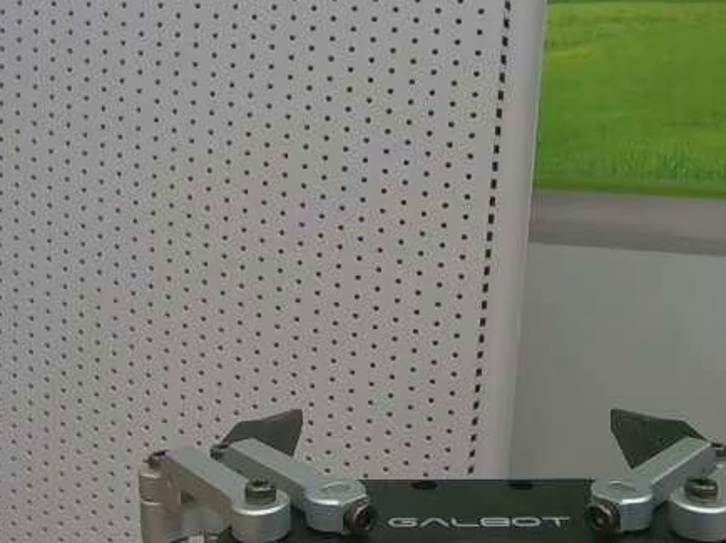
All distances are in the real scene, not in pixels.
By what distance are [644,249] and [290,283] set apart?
646 mm

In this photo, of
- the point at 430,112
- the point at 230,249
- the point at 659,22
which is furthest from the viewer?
the point at 659,22

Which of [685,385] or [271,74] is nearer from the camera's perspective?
[271,74]

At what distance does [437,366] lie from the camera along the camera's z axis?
53.8 cm

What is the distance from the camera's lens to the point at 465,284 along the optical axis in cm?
52.6

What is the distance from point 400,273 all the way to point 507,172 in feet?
0.389

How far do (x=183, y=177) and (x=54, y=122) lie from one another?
0.439 feet

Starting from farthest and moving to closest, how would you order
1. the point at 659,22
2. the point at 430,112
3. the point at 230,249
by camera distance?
the point at 659,22 > the point at 230,249 > the point at 430,112

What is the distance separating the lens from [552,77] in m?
0.991

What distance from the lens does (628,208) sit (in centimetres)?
98.1

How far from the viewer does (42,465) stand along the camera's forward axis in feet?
2.118

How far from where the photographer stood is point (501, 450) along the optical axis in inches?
21.91

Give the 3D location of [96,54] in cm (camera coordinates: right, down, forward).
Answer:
(-23.1, -18.9, 59.4)

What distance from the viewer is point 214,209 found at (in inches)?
22.73

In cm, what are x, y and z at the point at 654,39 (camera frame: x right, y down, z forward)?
(43.6, -34.9, 94.8)

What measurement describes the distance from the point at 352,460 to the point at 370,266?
16.7cm

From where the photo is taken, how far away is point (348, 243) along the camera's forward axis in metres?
0.549

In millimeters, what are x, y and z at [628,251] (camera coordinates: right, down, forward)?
(410, -30, 987)

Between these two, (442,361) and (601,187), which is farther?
(601,187)

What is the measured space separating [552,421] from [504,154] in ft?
2.148

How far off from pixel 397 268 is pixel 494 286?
80mm

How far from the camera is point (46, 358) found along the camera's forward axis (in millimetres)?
634

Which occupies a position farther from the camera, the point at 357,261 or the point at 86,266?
the point at 86,266
